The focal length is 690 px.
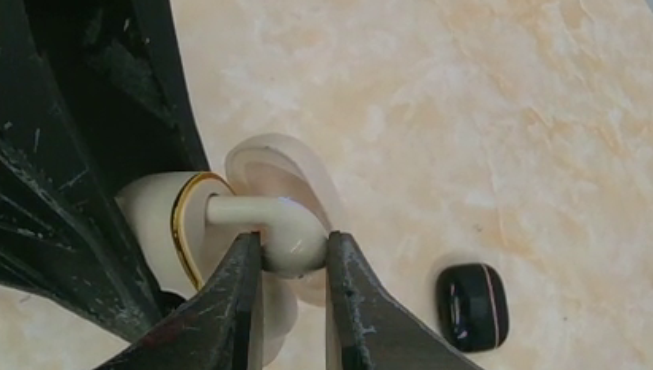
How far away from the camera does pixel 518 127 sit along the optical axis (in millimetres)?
483

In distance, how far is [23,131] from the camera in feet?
0.378

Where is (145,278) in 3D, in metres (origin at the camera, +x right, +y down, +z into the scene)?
(-0.039, 0.020, 0.149)

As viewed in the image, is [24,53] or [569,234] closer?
[24,53]

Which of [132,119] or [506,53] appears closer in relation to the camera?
[132,119]

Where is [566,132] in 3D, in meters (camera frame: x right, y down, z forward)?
(0.174, -0.038, 0.500)

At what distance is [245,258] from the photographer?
4.87 inches

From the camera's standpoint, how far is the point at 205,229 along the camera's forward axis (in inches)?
5.88

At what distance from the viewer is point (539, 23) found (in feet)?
1.682

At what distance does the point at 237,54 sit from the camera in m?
0.411

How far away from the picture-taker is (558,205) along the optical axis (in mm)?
484

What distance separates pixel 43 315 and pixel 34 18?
235mm

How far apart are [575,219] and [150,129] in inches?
15.59

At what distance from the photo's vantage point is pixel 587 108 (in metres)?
0.514

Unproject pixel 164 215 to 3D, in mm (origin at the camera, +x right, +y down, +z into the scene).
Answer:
(-34, 6, 146)

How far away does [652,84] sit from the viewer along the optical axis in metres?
0.547

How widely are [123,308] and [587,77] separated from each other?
0.454 meters

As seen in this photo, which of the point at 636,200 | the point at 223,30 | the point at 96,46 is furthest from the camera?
the point at 636,200

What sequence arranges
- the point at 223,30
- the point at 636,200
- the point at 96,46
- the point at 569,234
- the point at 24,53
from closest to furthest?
the point at 24,53
the point at 96,46
the point at 223,30
the point at 569,234
the point at 636,200

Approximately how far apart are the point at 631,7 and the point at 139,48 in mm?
517

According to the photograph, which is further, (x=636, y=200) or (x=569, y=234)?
(x=636, y=200)

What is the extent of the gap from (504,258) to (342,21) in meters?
0.188

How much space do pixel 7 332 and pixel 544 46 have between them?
0.403 metres
